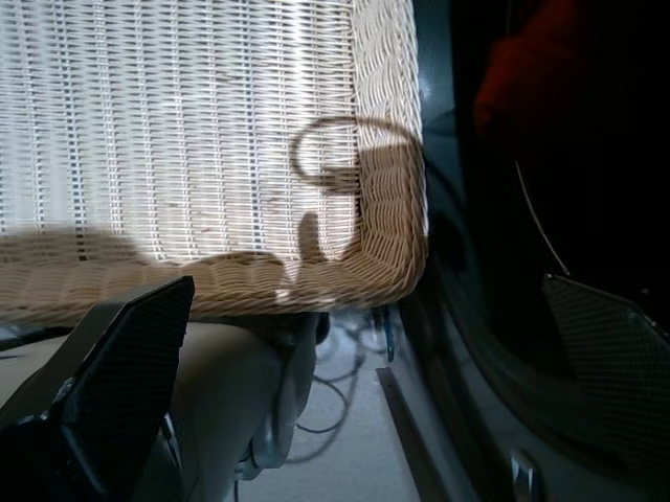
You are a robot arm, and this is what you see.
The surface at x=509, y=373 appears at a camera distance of 9.1 inches.
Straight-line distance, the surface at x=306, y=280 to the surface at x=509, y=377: 5.6 inches.
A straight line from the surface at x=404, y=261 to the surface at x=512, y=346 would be 3.3 inches long.
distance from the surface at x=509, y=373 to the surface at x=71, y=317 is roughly 10.4 inches
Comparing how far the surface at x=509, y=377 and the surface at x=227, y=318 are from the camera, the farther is the surface at x=227, y=318.
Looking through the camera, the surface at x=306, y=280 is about 11.4 inches away.
